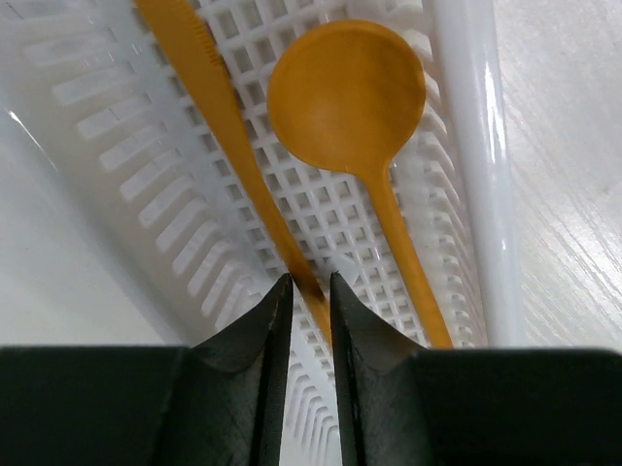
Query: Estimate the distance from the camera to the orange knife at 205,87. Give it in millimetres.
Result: 110 millimeters
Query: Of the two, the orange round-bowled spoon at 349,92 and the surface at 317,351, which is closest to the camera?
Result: the orange round-bowled spoon at 349,92
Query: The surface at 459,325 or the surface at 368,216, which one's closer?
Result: the surface at 368,216
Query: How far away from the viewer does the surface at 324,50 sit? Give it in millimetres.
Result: 98 millimeters
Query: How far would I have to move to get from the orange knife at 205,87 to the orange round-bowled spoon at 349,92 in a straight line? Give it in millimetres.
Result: 42 millimeters
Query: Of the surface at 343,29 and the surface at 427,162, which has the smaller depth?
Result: the surface at 343,29
